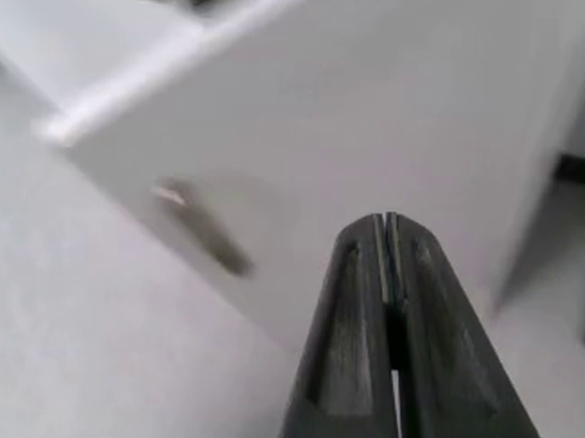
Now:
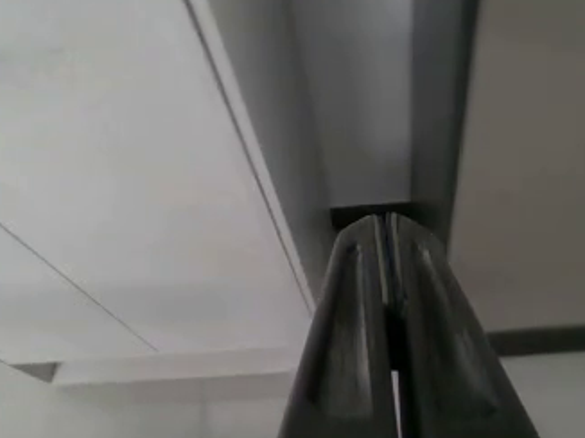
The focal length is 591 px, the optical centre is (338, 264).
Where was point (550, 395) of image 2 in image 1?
out of view
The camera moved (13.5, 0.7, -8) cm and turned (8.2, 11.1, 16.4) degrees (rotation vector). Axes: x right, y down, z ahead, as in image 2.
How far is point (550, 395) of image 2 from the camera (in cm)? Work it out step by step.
In image 1: out of view, so can't triangulate
Estimated depth ≈ 108.3 cm
